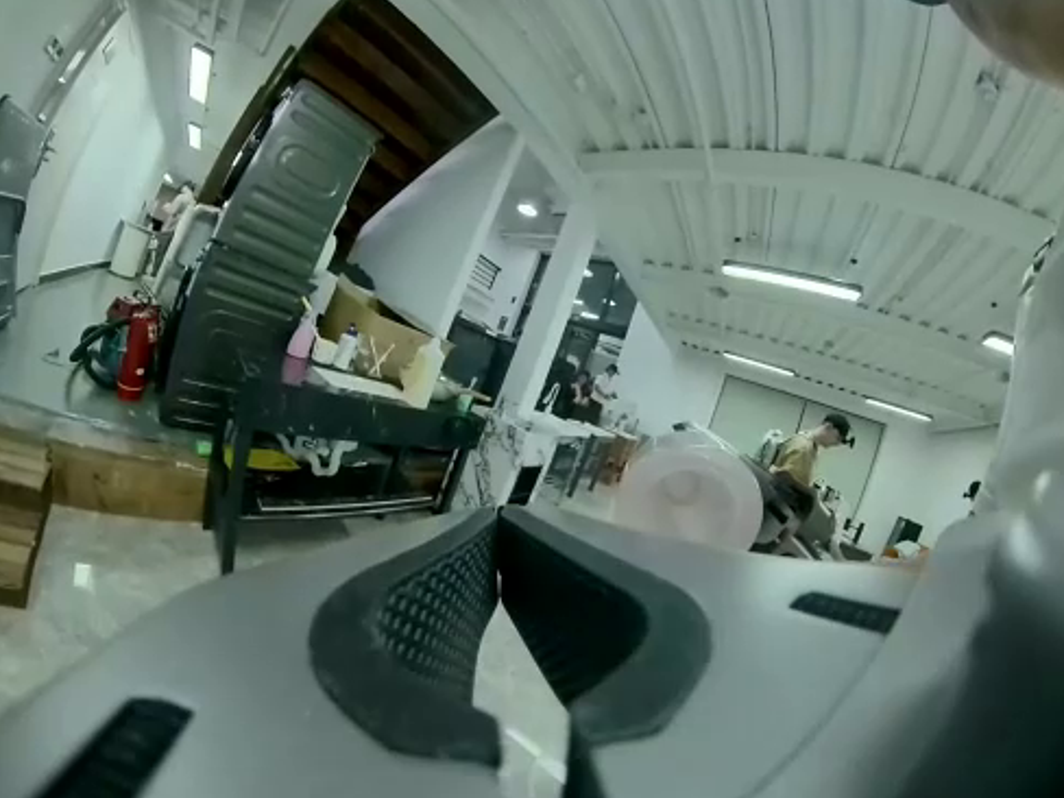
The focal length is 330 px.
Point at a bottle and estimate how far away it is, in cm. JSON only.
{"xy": [419, 378], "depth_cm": 120.3}
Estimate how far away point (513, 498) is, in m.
1.996
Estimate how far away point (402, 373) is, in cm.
149.5
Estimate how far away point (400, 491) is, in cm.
153.7
